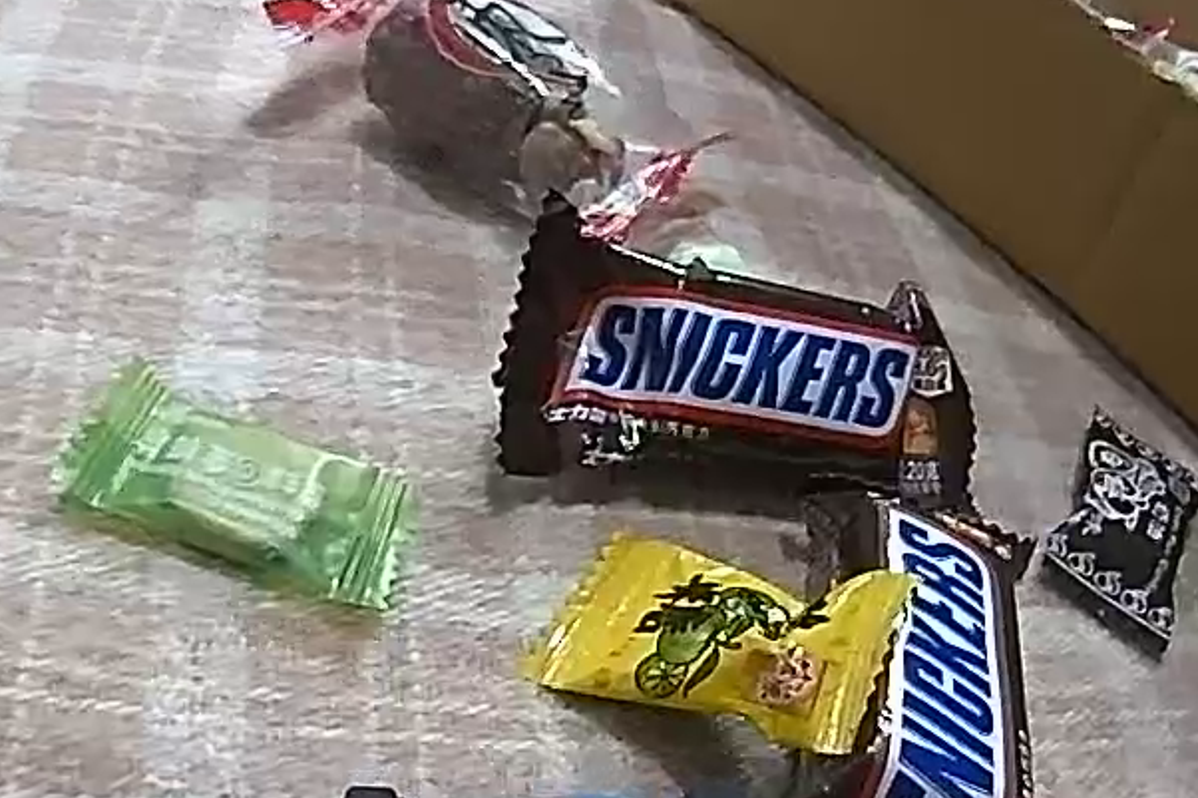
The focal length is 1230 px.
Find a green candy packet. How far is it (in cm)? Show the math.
Pixel: (162, 466)
Edges: (83, 425), (402, 555)
Size in the image = sqrt((402 - 83)^2 + (555 - 425)^2) = 344 px
Actual size ≈ 4.7 cm
Depth = focal length * actual size / size in the image = 1230 * 4.7 / 344 = 16.8 cm
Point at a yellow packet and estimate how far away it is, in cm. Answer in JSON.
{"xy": [669, 627], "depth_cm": 15.5}
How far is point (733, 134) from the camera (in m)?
0.26
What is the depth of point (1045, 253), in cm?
25.1
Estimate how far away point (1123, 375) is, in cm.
24.7
